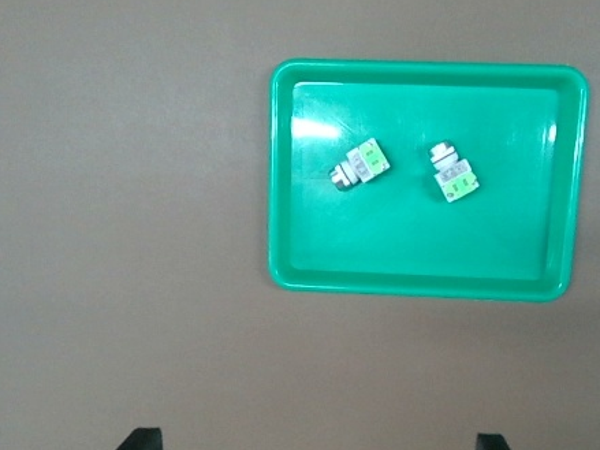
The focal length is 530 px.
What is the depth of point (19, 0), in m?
0.587
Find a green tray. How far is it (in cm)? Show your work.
Position in the image: (386, 237)
Edges: (271, 176), (579, 183)
Apparent size = sqrt((579 - 271)^2 + (183 - 176)^2) = 308 px
Real size ≈ 33.4 cm
Depth = focal length * real size / apparent size = 530 * 33.4 / 308 = 57.5 cm
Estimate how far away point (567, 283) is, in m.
0.584
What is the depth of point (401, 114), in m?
0.585
